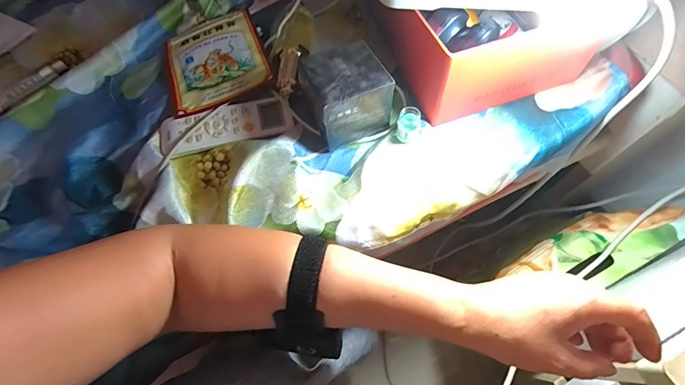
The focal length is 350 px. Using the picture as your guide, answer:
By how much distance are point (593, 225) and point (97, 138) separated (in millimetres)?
608

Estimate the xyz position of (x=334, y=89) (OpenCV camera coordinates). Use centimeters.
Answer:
(-0.7, -8.9, 30.4)

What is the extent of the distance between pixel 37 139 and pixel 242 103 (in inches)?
8.47

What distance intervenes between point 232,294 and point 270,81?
228mm

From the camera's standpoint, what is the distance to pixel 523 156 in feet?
1.122

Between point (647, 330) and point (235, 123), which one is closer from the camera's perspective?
point (647, 330)

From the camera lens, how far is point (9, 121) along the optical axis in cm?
35.8

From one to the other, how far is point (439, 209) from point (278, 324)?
0.181 meters

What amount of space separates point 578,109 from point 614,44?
10.3 centimetres

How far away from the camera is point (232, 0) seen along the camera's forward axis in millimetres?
437

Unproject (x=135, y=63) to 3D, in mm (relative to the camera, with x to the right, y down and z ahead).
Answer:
(-247, -153, 416)

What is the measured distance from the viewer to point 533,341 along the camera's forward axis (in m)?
0.229

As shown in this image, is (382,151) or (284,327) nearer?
(284,327)

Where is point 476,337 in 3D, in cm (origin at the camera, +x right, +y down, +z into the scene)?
(9.1, 9.9, 23.7)

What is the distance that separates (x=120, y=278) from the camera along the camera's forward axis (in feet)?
0.713

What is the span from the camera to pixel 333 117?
1.017ft

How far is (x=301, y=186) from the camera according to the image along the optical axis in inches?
12.83

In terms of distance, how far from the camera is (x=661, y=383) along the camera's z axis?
28.0cm

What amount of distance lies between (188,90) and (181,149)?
8.4cm

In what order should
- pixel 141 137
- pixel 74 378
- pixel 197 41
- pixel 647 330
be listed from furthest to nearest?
1. pixel 197 41
2. pixel 141 137
3. pixel 647 330
4. pixel 74 378

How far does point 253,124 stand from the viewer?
356mm

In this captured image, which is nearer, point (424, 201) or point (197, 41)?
point (424, 201)

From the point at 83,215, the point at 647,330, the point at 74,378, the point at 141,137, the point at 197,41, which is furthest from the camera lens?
the point at 197,41
